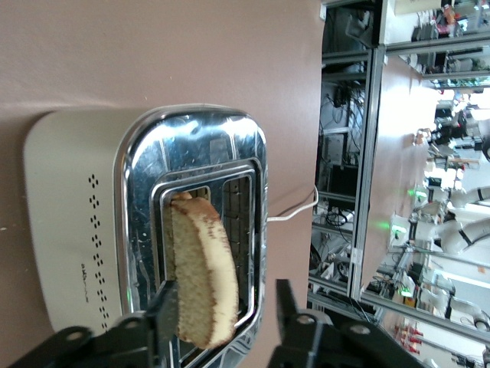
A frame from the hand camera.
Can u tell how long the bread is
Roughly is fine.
roughly 94 mm

